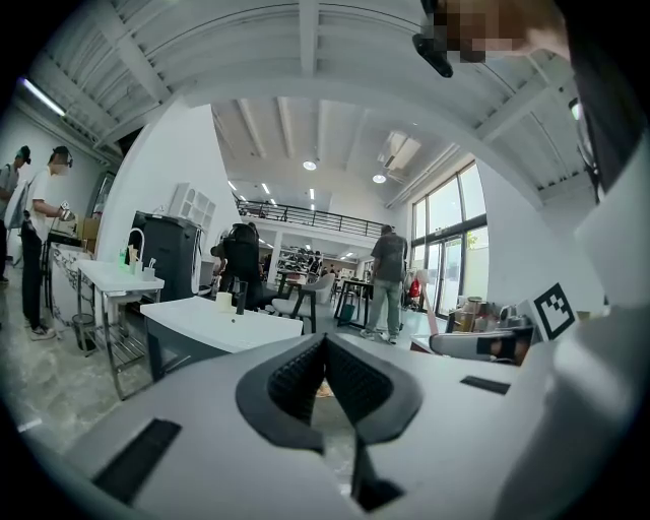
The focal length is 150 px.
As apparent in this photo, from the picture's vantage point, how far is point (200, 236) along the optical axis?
1.497 meters

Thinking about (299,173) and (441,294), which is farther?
(299,173)

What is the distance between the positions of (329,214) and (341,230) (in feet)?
2.838

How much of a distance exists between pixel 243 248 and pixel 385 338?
2107 mm

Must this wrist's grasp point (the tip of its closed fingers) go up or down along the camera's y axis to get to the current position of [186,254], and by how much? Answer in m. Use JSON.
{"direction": "up", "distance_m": 0.095}

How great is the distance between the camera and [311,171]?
6322mm

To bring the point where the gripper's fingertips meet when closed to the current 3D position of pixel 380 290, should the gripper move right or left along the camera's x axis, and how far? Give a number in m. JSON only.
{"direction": "right", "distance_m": 0.736}

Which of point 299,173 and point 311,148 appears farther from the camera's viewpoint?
point 299,173

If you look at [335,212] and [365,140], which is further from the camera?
[335,212]

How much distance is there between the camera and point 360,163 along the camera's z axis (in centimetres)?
567.4

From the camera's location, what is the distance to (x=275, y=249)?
612.6cm

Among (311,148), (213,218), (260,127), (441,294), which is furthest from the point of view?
(311,148)

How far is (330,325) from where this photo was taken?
2.329 metres

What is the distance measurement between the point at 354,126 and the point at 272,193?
15.675ft

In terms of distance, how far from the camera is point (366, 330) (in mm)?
1944

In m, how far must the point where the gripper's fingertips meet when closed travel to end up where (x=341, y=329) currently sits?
2.338

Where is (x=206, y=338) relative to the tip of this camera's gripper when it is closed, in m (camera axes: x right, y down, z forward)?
(-0.418, 0.226, 0.310)

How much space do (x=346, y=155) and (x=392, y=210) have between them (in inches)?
123.76

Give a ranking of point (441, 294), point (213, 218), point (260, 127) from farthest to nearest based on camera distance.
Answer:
point (260, 127)
point (441, 294)
point (213, 218)

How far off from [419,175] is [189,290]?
21.277 feet

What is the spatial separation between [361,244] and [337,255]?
1411 millimetres

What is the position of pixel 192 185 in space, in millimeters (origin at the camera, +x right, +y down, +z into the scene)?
(-2360, -1310, 2082)

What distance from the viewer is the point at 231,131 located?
172.71 inches

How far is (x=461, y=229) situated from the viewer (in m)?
3.252

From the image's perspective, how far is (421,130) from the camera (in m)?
3.364

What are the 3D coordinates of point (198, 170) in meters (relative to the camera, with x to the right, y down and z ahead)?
(-2.332, -1.640, 2.128)

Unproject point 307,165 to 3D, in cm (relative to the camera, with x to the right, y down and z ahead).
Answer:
(-64.1, -346.1, 513.7)
